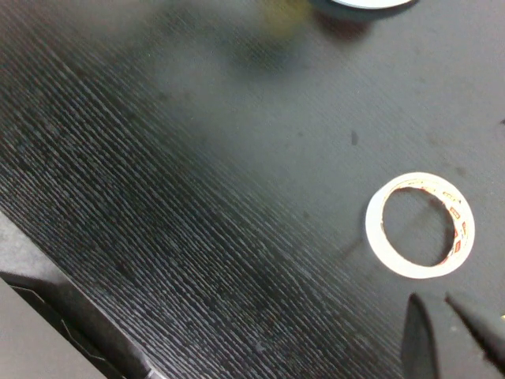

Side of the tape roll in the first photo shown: right.
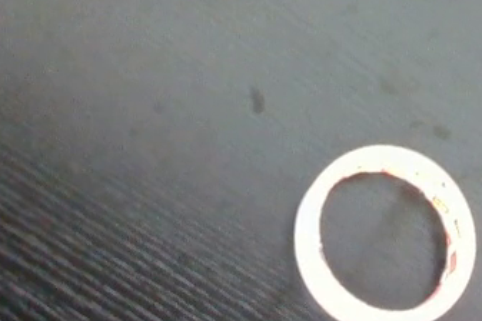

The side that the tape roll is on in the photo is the right.
